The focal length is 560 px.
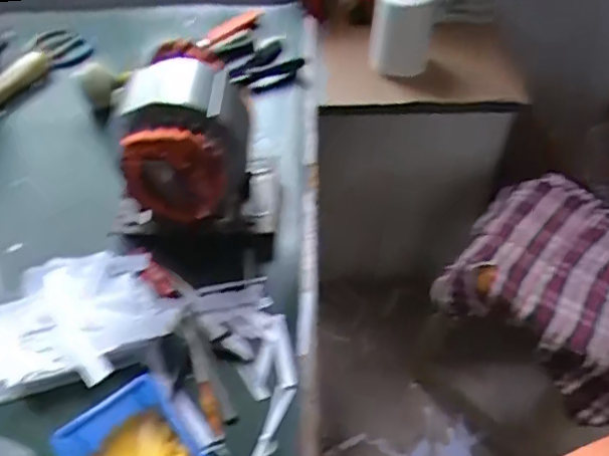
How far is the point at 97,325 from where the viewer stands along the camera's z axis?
0.589 meters

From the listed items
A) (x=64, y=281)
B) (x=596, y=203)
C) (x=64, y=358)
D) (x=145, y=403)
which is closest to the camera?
(x=145, y=403)

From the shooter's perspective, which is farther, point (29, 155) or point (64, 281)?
point (29, 155)

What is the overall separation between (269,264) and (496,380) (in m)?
0.900

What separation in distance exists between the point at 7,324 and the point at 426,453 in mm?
1022

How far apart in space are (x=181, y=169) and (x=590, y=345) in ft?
2.400

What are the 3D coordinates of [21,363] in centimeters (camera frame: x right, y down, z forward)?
(-28.9, 13.8, 57.5)

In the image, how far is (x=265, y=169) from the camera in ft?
2.446

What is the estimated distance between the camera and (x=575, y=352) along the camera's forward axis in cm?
91.5

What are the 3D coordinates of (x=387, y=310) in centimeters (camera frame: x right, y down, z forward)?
(24.7, 24.7, 167.6)

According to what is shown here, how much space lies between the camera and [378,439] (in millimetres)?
1334

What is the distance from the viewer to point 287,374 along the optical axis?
56.4 cm

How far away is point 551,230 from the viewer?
3.591ft

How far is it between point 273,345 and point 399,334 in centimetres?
120.8

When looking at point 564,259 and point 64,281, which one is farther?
point 564,259

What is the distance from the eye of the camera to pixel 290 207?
0.709 meters

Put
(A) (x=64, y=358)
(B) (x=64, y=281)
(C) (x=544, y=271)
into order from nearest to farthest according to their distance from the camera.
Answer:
(A) (x=64, y=358) < (B) (x=64, y=281) < (C) (x=544, y=271)

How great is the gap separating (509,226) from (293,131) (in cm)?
56.5

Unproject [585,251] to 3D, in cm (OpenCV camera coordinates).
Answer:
(52.3, 4.4, 104.6)

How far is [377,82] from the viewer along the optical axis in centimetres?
130.8

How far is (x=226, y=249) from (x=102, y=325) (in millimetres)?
158

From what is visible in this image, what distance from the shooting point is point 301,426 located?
540 mm

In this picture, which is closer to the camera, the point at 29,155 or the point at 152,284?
the point at 152,284
